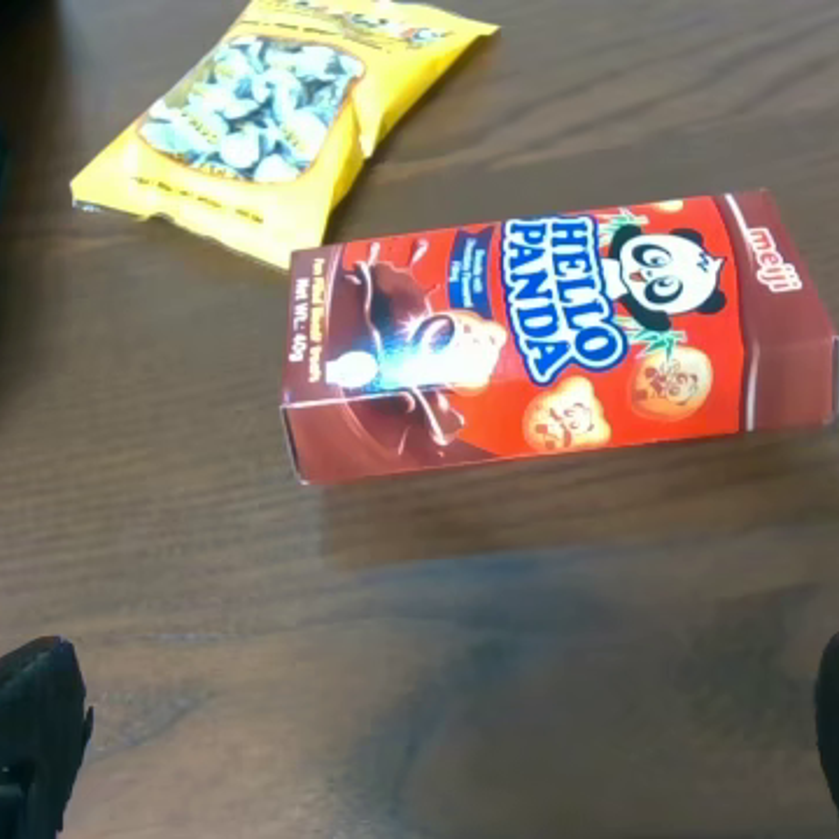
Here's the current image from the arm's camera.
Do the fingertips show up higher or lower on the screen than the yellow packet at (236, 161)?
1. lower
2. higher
1. lower
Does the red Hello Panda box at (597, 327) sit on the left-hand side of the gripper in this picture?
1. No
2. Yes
1. No
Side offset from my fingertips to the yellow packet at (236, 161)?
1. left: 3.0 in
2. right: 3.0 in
1. left: 3.0 in
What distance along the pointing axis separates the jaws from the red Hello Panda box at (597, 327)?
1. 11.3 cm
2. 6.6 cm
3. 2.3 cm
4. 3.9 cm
1. 11.3 cm
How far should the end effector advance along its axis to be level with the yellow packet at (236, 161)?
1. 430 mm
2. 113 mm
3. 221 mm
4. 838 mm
3. 221 mm
